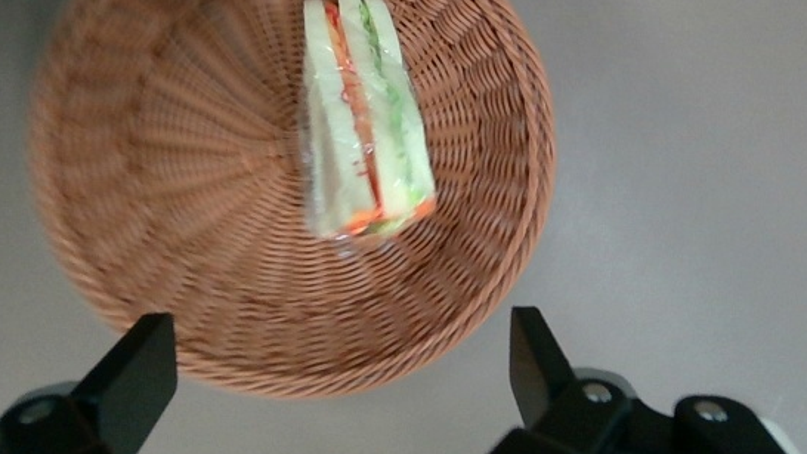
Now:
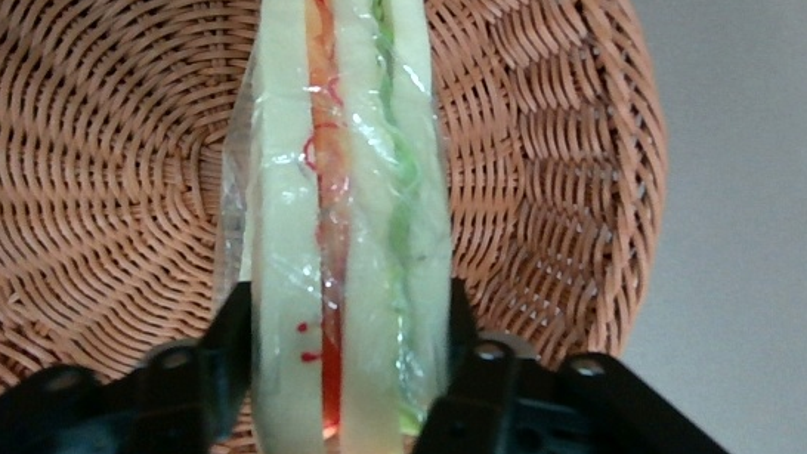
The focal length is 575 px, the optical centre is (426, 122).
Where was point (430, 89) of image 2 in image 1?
[401, 60]
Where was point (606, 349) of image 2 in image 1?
[542, 191]
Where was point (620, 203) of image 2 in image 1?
[524, 102]
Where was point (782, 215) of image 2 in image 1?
[656, 100]
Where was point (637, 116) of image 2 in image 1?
[522, 51]
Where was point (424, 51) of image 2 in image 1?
[395, 41]
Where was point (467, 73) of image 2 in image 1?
[426, 53]
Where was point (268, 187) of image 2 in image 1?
[327, 111]
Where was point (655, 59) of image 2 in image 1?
[543, 20]
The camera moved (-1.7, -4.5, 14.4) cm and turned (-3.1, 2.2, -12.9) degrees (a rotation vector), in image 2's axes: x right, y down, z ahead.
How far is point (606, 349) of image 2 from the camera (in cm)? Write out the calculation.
Match in image 1: (542, 191)
Lens distortion: small
Corrected for the turn = (542, 191) rotated by (3.1, -2.2, 12.9) degrees = (504, 181)
Disparity in y = 181 - 349 = -168 px
Pixels from centre = 181 - 122 = 59 px
Depth = (focal length * move down - pixels from centre * move ahead) / disparity = (575 * (-4.5) - 59 * 14.4) / (-168) = (-2587.5 - 849.6) / (-168) = -3437.1 / (-168) = 20.5 cm
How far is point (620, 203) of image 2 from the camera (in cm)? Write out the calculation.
Match in image 1: (524, 102)
Lens distortion: small
Corrected for the turn = (524, 102) rotated by (3.1, -2.2, 12.9) degrees = (507, 91)
Disparity in x = 507 - 620 = -113 px
Pixels from centre = 507 - 426 = 81 px
Depth = (focal length * move right - pixels from centre * move ahead) / disparity = (575 * (-1.7) - 81 * 14.4) / (-113) = (-977.5 - 1166.4) / (-113) = -2143.9 / (-113) = 19.0 cm
